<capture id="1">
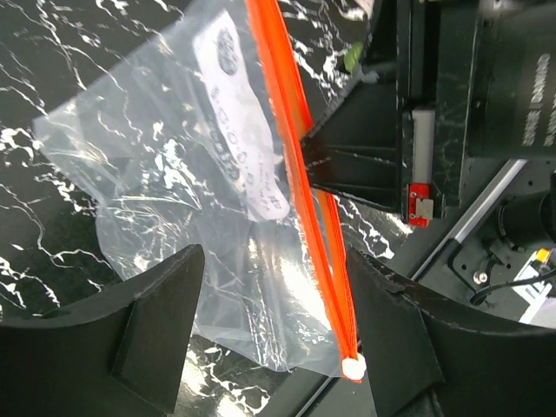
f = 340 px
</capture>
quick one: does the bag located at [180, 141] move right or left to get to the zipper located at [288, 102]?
right
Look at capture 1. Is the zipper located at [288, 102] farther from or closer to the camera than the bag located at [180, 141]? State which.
closer
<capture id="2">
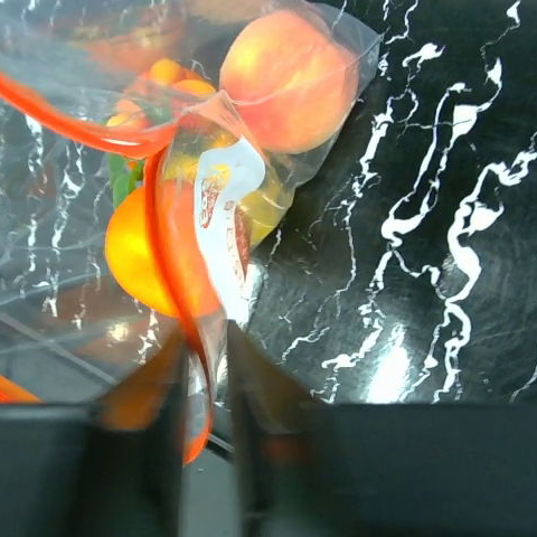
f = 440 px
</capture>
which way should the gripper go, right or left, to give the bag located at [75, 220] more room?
right
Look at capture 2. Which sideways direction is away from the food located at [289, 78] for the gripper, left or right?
left
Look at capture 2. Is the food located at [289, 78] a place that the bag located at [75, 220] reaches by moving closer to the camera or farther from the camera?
closer
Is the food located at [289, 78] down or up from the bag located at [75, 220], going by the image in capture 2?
up
